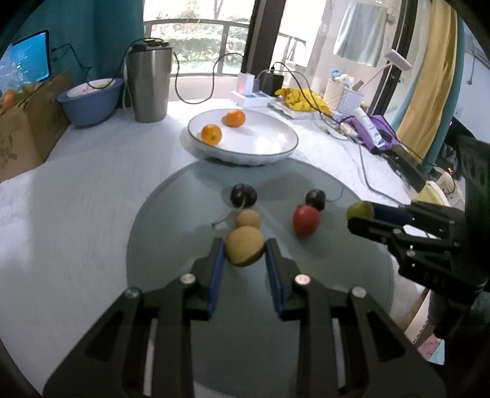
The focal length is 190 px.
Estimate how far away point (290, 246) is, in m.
0.182
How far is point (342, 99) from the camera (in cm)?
43.8
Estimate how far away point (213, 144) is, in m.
0.263
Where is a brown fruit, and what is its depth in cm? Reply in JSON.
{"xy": [244, 245], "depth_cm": 11.1}
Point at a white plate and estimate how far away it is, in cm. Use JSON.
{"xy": [264, 140], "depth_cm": 31.3}
